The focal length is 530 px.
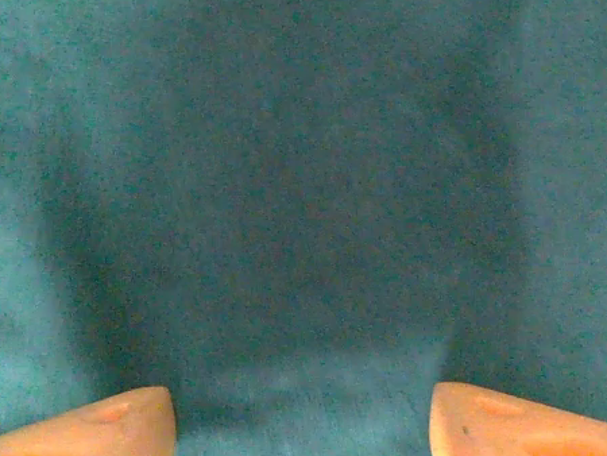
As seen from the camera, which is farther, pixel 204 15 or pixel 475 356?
pixel 475 356

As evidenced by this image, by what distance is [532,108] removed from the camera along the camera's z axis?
0.281 feet

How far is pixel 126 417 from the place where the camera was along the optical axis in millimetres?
79

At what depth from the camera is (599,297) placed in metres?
0.099

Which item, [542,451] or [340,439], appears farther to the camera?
[340,439]

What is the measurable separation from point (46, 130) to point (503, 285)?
0.084 m

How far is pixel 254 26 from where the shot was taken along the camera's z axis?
80 millimetres

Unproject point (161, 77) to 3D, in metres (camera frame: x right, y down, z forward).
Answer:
(-0.023, -0.024, 0.082)

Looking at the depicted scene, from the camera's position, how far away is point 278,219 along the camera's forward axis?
91 mm

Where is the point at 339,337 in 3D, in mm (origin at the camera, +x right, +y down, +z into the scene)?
(7, 21, 100)

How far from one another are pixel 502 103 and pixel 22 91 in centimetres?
7.7

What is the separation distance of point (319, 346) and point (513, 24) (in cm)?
6.4

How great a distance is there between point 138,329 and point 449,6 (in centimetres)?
7.6

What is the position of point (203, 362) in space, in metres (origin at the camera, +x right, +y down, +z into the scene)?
(-0.018, 0.025, 0.097)

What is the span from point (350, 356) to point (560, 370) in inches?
1.66

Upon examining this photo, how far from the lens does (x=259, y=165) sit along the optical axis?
87 mm

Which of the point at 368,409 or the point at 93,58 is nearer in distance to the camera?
the point at 93,58

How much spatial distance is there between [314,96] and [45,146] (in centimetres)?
4.5

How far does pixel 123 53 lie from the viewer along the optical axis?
0.264 feet

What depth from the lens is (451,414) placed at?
0.085m

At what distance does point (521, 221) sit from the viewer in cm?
9.3
